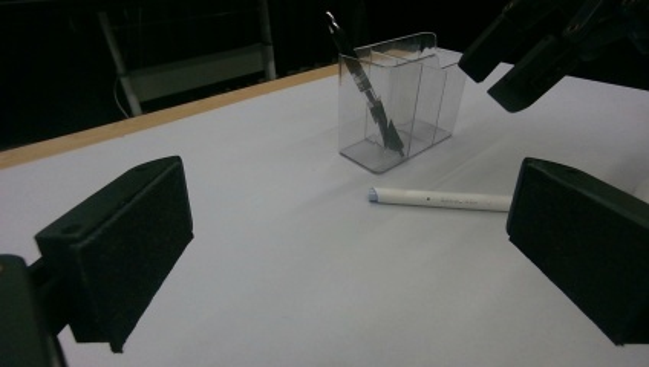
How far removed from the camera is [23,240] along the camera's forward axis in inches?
10.05

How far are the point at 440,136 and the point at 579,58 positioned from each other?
180 millimetres

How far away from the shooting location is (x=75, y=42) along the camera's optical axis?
1419mm

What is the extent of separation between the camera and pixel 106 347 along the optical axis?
0.605 feet

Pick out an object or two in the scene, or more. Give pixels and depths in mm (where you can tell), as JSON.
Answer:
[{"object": "white pen", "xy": [440, 201], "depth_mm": 270}, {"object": "black pen", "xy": [366, 87], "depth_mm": 283}, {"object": "clear plastic holder", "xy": [406, 92]}]

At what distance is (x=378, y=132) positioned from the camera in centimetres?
29.7

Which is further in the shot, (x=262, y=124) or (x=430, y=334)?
(x=262, y=124)

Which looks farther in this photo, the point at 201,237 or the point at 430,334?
the point at 201,237

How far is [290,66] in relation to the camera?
2610 millimetres

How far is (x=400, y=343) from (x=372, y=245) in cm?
7.5

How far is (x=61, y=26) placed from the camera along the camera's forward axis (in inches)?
54.04

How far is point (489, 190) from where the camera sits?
293 mm

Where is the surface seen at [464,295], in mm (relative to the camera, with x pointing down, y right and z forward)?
(70, 87, 206)

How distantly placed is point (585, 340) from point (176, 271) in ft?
0.82

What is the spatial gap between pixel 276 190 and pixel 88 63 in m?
1.65

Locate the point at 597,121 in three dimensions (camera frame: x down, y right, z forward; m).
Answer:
(-0.075, 0.327, 0.394)

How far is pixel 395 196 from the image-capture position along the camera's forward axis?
27.5cm

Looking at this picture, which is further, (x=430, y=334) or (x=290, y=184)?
(x=290, y=184)
